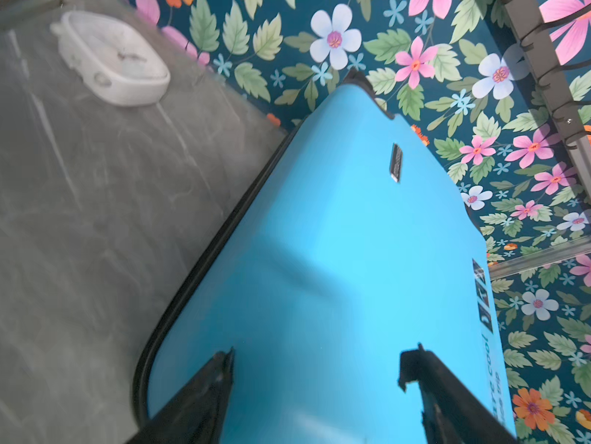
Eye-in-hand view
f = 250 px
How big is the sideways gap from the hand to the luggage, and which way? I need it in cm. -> 0.9 centimeters to the right.
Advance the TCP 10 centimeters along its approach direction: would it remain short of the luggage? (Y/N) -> N.
